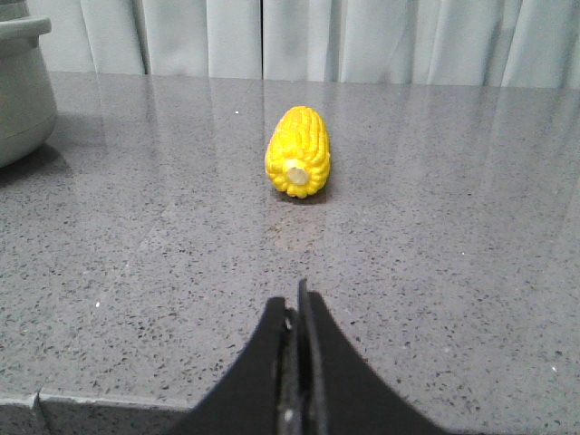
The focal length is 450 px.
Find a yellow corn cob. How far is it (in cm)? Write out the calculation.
Pixel: (296, 159)
Edge pixels: (270, 142), (329, 161)
Apparent size = √((329 − 270)² + (161 − 142)²) = 62 px
Actual size ≈ 4.9 cm
Depth = focal length × actual size ÷ apparent size = 450 × 4.9 ÷ 62 = 35.6 cm
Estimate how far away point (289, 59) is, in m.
0.73
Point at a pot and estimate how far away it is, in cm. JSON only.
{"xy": [27, 97], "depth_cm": 37.1}
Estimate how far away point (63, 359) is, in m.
0.21
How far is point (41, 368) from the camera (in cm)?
20.1
